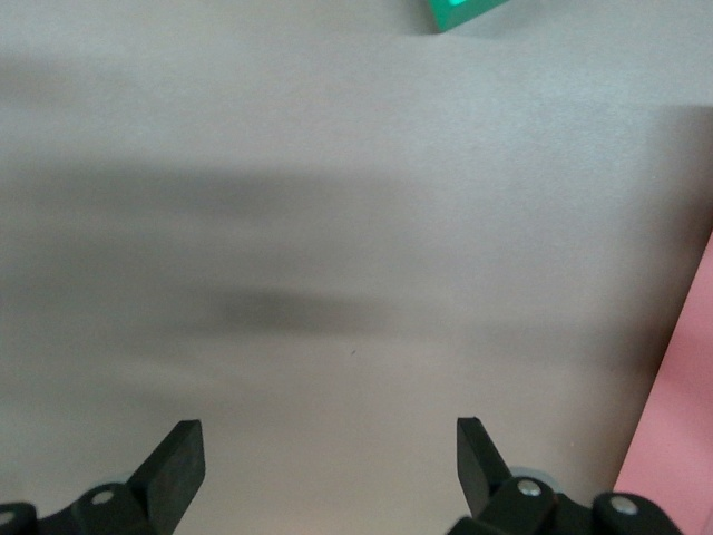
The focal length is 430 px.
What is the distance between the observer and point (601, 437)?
0.328 m

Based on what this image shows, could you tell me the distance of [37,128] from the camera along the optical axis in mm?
295

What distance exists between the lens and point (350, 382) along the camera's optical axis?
33.0cm

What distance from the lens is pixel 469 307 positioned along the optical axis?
308 millimetres

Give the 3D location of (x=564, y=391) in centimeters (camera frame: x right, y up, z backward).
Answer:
(15.3, -9.2, -32.0)

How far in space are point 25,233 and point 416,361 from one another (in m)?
0.305

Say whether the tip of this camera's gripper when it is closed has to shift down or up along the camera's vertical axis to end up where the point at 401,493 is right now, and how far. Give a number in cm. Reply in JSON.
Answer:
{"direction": "down", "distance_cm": 12.5}

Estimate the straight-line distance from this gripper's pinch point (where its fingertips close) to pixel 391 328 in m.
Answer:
0.157

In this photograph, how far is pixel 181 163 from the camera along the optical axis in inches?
11.62

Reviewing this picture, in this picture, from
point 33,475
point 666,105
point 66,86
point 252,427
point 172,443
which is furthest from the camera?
point 33,475

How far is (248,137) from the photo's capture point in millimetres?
288

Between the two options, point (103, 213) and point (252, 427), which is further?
point (252, 427)

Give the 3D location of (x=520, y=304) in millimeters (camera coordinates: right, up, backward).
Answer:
(115, -25, -305)

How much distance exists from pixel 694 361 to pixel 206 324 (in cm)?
33.1

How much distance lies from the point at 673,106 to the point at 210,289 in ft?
1.086

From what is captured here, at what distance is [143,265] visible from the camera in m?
0.317

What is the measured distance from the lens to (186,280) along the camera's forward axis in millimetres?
317

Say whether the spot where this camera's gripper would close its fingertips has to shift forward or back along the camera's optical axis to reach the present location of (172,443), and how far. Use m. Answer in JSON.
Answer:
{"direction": "back", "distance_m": 0.033}

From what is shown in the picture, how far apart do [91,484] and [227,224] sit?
26.9cm

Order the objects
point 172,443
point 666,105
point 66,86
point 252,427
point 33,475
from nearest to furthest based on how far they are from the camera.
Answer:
point 172,443 < point 666,105 < point 66,86 < point 252,427 < point 33,475

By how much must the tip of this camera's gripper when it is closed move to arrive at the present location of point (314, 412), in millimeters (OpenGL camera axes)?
(-24, -54, -176)

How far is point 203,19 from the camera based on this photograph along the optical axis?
0.271 metres

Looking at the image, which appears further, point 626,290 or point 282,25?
point 626,290

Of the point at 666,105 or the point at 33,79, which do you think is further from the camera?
the point at 33,79

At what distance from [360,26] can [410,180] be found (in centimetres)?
10.0

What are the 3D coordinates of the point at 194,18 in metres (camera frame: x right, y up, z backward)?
(-0.104, 0.159, -0.271)

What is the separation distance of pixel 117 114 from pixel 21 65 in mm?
69
